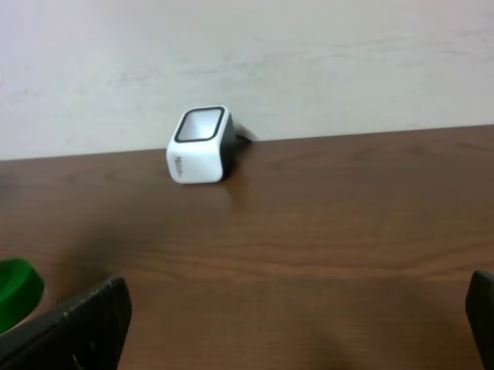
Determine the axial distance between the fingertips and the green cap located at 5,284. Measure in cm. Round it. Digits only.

13

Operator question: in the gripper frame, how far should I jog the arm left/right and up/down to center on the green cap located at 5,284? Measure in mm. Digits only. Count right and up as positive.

(-225, -106)

